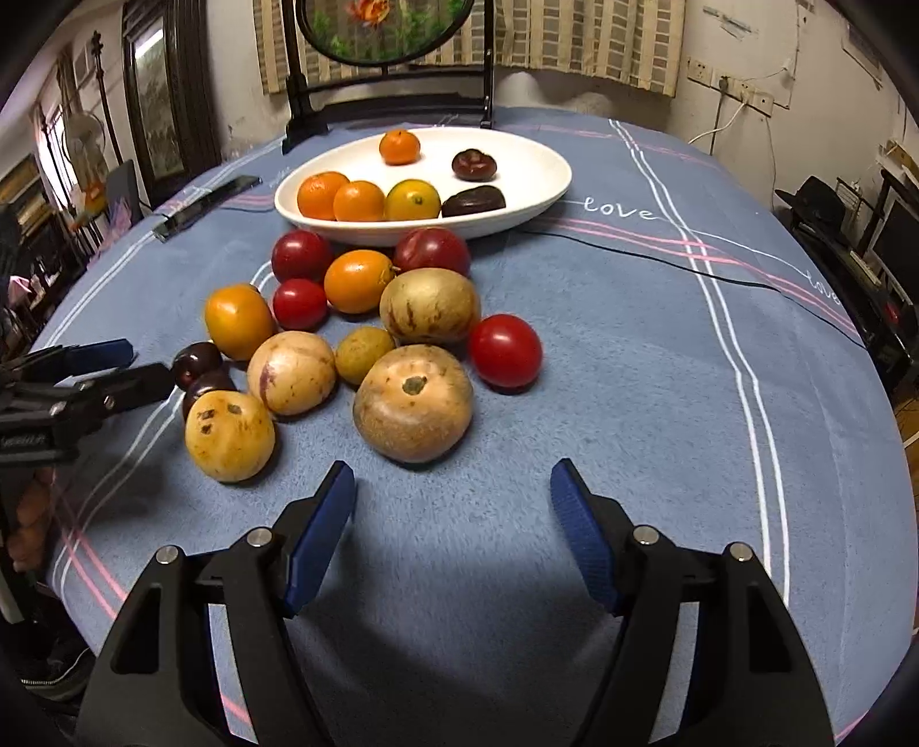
The distance of the red tomato at (x=504, y=350) from the yellow-green citrus at (x=412, y=200) is about 12.4 centimeters.
The red tomato is roughly 3.3 centimeters across.
Between the yellow-green citrus and the white oval plate, the more distant from the lens is the white oval plate.
The distance between the lens and the red tomato is 14.0 centimeters.
